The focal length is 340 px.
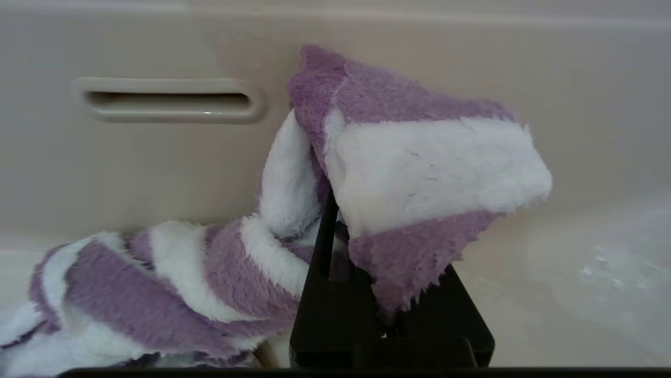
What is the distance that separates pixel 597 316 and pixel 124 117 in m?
0.225

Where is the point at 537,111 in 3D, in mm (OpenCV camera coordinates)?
(78, -32, 132)

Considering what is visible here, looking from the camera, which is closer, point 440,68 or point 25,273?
point 440,68

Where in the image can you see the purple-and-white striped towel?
(430, 163)

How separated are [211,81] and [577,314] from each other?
0.192m

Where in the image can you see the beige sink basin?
[576,131]

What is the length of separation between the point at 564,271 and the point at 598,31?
0.112 m

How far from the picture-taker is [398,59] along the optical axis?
119mm

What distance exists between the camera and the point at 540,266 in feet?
0.563

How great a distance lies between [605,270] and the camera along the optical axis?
165 millimetres

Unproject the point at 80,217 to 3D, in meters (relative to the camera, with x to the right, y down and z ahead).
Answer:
(-0.126, 0.012, 0.165)

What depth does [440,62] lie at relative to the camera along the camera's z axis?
119 mm

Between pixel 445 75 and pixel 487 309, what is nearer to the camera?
pixel 445 75

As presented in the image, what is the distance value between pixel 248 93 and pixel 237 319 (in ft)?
0.301

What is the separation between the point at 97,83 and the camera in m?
0.124

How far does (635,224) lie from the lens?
16.4 centimetres

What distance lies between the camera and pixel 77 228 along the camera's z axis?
0.561 ft

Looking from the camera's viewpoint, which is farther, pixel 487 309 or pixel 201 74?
pixel 487 309

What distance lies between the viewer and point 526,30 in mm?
114
